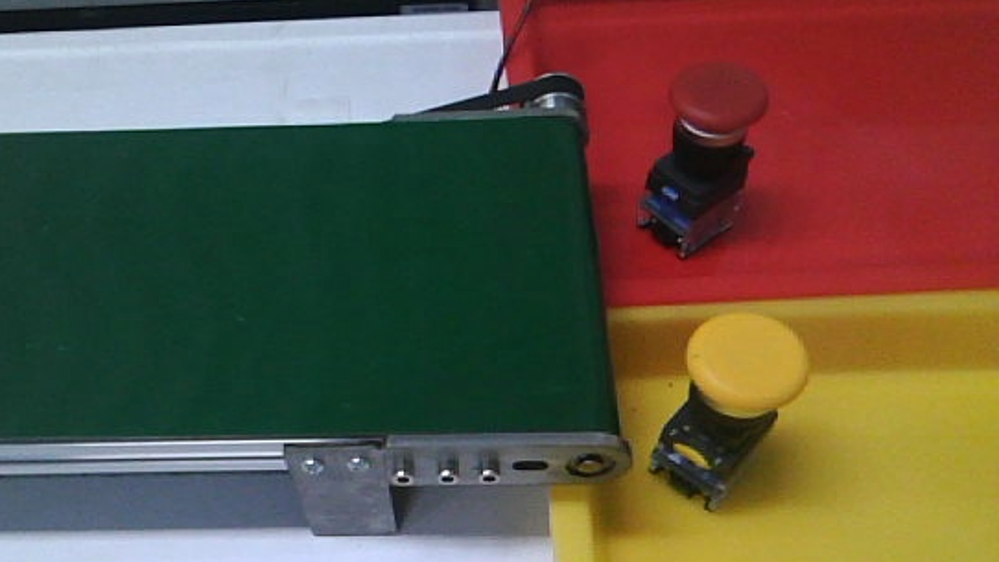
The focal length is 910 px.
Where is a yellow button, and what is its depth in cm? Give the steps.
Pixel: (747, 360)
Endpoints: (688, 364), (808, 364)
Apparent span = 808 - 688 = 120 px
True span: about 3.7 cm
Distance from the camera = focal length * true span / apparent span = 910 * 3.7 / 120 = 28.1 cm
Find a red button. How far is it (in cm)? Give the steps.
Pixel: (717, 98)
Endpoints: (669, 98), (767, 98)
Apparent span = 767 - 669 = 98 px
True span: about 3.7 cm
Distance from the camera = focal length * true span / apparent span = 910 * 3.7 / 98 = 34.4 cm
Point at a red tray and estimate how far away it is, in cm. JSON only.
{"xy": [874, 172], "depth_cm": 43.9}
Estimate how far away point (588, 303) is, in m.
0.322
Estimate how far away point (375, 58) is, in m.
0.506
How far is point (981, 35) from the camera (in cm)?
48.5
